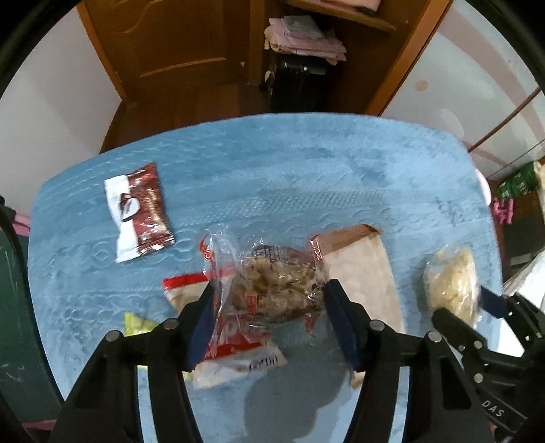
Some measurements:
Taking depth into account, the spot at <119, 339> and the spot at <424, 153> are 31.0 cm apart.
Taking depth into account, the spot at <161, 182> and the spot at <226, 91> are 116.7 cm apart.
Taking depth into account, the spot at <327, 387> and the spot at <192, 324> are 13.0 cm apart.
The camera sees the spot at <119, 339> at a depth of 5.7 cm.
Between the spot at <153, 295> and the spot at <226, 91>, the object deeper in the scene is the spot at <226, 91>.
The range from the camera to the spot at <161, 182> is 16.0 cm.
